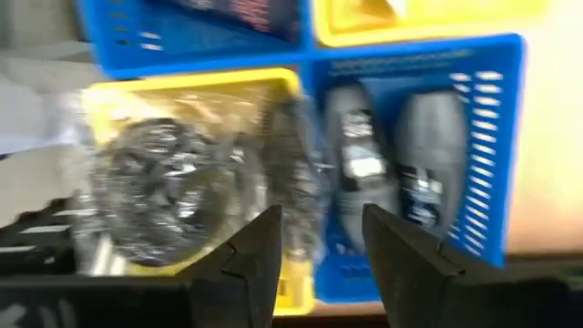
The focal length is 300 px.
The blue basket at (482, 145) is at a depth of 18 centimetres.
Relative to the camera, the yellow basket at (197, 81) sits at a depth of 15 centimetres.
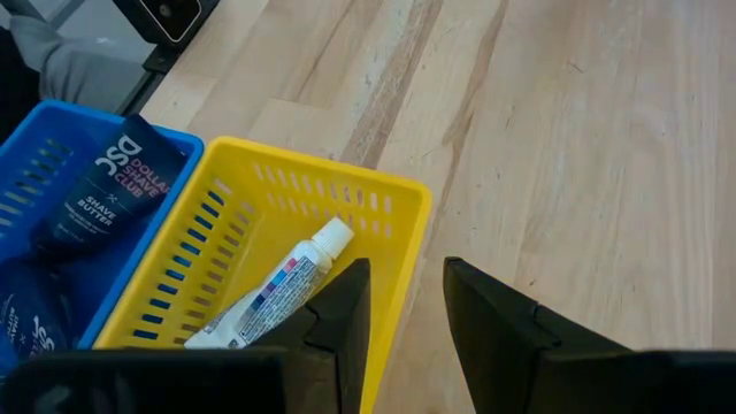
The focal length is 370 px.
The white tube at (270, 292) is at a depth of 18 centimetres.
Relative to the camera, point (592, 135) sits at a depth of 23 centimetres.
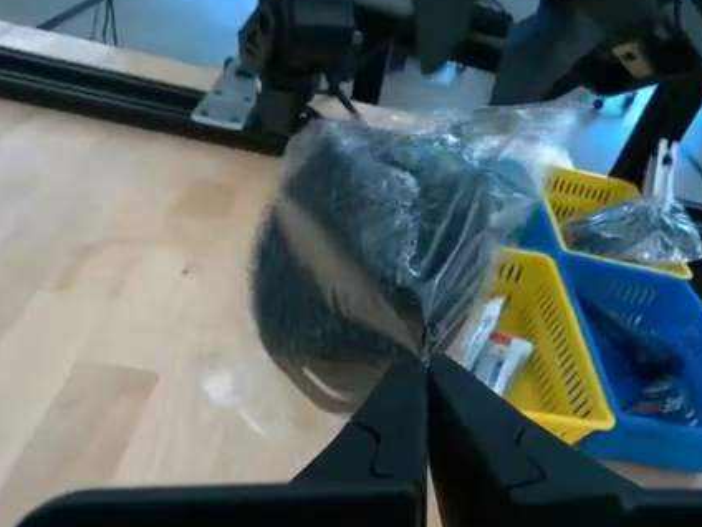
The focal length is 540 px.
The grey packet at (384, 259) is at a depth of 12 centimetres.
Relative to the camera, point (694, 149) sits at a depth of 316 centimetres.
